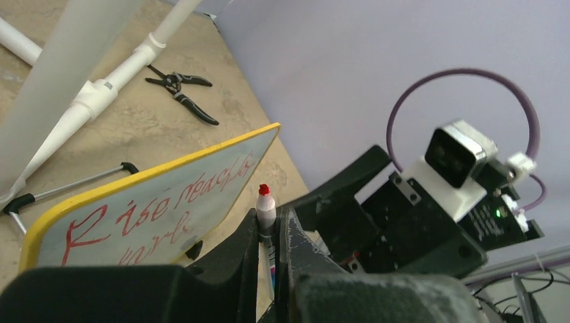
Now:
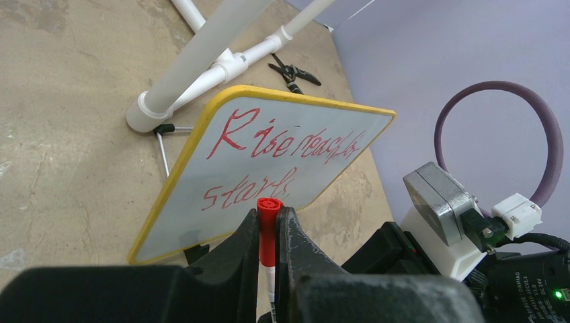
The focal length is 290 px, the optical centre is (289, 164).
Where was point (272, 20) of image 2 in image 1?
[139, 24]
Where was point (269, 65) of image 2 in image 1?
[146, 80]
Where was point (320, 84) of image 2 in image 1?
[211, 85]
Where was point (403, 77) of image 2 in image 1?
[294, 59]
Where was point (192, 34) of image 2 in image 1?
[31, 69]
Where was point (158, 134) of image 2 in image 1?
[12, 213]
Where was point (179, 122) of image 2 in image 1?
[41, 185]
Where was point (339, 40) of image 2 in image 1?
[224, 27]
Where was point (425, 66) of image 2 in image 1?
[312, 47]
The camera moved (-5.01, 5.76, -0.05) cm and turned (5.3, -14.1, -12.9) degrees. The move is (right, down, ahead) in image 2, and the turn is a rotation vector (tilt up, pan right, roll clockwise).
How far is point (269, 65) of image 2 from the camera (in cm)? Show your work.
Match in image 1: (146, 80)
Lens distortion: small
With the camera's turn undone = (146, 80) rotated by (-5.3, 14.1, 12.9) degrees = (245, 94)
Parallax in y = 94 - 65 = 29 px
Pixels from centre = 94 - 164 = -70 px
Depth = (focal length · move down - pixels from centre · move ahead) / parallax = (290 · 5.76 - (-70) · (-0.05)) / 29 = (1670.4 - 3.5) / 29 = 1666.9 / 29 = 57.5 cm
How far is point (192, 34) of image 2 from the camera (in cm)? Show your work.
Match in image 1: (31, 69)
Lens distortion: small
With the camera's turn undone = (31, 69) rotated by (-5.3, 14.1, 12.9) degrees = (161, 71)
Parallax in y = 71 - 34 = 37 px
Pixels from centre = 71 - 164 = -93 px
Depth = (focal length · move down - pixels from centre · move ahead) / parallax = (290 · 5.76 - (-93) · (-0.05)) / 37 = (1670.4 - 4.65) / 37 = 1665.75 / 37 = 45.0 cm
